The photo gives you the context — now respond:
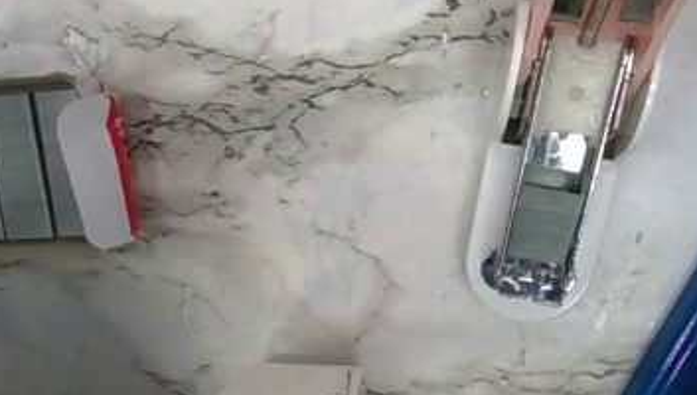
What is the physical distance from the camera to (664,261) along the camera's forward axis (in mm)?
192

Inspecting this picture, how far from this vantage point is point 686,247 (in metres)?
0.191

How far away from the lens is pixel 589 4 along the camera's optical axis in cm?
15.0

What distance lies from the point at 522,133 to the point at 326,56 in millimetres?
47

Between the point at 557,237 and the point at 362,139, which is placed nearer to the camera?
the point at 557,237

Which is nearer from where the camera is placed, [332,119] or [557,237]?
[557,237]

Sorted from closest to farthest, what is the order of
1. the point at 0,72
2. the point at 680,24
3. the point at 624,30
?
the point at 624,30
the point at 680,24
the point at 0,72

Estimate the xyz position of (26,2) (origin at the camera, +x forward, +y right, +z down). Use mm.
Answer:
(200, -75, -45)

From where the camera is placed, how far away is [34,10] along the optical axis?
0.200 m

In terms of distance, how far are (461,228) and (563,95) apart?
41mm

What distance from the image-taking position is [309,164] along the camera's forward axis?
199 mm

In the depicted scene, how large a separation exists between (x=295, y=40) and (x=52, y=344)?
0.329ft

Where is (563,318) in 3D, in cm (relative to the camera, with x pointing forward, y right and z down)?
(19.8, 4.9, 2.8)

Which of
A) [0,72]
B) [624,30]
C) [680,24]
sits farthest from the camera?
[0,72]

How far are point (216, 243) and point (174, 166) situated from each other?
2.1cm

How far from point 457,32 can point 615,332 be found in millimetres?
76

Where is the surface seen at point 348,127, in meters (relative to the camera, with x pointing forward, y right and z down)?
(0.196, 0.000, -0.015)

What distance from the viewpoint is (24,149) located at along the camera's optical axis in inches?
7.90

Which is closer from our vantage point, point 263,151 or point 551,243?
point 551,243

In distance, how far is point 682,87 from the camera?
0.607ft

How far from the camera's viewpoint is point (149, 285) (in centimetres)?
21.0

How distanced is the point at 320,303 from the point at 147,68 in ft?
0.223

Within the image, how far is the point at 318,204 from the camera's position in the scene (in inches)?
7.88
